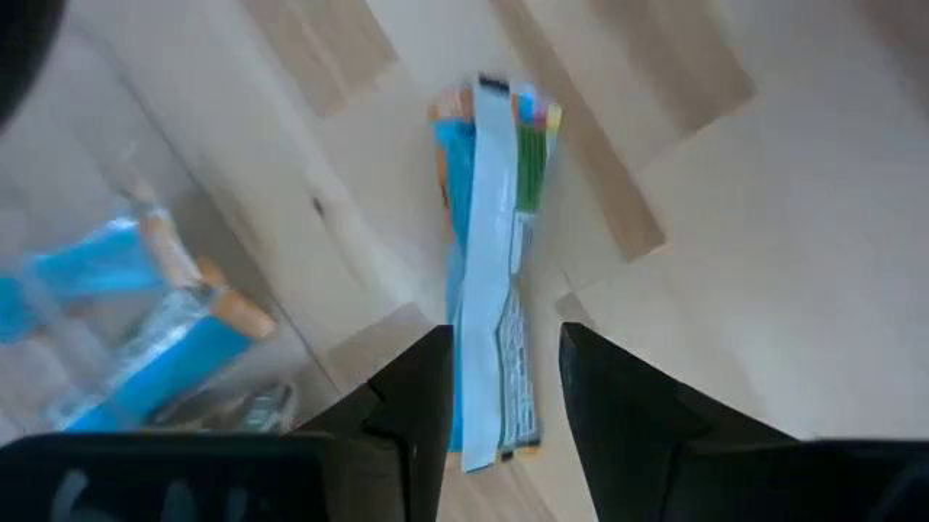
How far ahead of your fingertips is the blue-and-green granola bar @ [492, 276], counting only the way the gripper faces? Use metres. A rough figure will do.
0.04 m.
